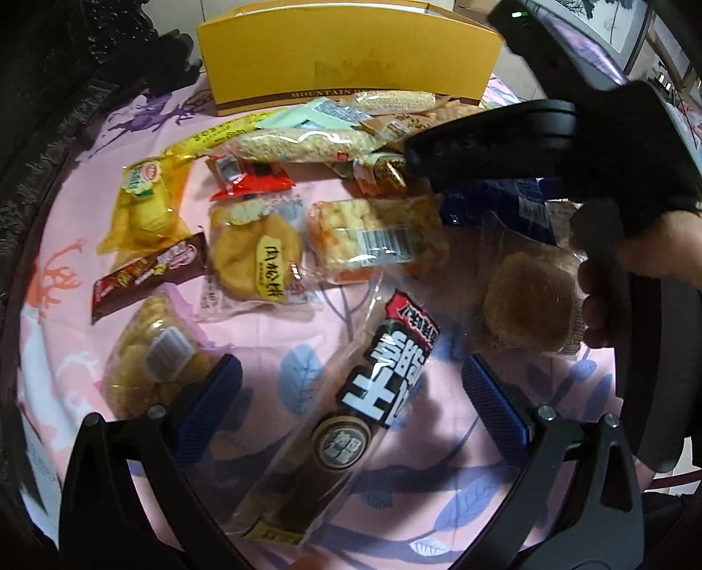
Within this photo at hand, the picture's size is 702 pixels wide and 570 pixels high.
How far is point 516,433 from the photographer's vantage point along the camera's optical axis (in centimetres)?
6.1

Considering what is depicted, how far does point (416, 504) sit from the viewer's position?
106mm

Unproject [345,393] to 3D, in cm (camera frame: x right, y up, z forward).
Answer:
(-0.2, -4.7, 10.7)

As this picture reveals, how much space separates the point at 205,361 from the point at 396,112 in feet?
0.891

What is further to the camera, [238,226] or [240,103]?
[240,103]

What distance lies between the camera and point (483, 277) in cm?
16.6

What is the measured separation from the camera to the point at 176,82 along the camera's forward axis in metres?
0.288

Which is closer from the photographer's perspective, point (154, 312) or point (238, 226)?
point (154, 312)

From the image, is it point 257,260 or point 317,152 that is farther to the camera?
point 317,152

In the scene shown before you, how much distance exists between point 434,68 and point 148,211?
309mm

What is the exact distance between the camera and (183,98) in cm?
27.7

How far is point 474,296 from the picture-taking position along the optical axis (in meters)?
0.160

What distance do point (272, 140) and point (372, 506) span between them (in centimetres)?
23.2

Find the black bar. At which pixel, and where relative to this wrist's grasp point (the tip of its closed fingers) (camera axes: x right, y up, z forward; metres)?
(351, 421), offset (0.001, -0.023, -0.030)

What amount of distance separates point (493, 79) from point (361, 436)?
1.909 feet

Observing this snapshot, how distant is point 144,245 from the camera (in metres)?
0.154

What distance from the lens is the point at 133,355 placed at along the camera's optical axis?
0.341 ft

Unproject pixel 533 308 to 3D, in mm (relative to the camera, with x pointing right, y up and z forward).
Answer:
(106, -16, 129)
